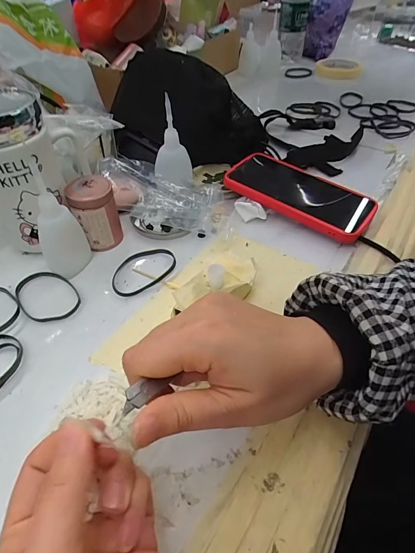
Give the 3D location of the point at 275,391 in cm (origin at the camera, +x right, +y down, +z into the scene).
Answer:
(3.5, 6.0, 17.7)

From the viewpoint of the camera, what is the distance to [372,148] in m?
0.517

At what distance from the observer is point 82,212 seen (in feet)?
1.077

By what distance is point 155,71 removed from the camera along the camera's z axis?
48.5 cm

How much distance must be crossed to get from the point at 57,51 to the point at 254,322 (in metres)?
0.465

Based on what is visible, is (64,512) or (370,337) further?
(370,337)

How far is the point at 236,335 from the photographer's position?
0.178 metres

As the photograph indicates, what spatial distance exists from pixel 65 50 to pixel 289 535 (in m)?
0.566

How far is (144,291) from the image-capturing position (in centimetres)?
32.2

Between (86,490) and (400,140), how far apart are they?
1.988 feet

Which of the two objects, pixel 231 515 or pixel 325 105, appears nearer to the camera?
pixel 231 515

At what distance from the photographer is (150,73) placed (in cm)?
48.9

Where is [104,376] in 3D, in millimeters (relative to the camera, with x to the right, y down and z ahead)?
(-79, 77, 262)

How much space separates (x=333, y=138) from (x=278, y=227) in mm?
202

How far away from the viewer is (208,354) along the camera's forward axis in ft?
0.567

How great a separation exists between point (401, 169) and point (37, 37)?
0.510 m

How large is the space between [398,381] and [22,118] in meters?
0.342

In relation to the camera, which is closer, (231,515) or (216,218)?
(231,515)

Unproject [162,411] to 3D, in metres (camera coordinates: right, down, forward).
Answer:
(-0.022, 0.064, 0.162)

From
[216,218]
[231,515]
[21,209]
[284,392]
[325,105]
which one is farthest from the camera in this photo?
[325,105]

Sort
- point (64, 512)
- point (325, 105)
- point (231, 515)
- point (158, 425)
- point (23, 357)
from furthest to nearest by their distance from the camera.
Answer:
point (325, 105) > point (23, 357) > point (231, 515) > point (158, 425) > point (64, 512)

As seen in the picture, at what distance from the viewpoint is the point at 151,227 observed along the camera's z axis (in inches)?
15.31

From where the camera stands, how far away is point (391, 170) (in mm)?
472
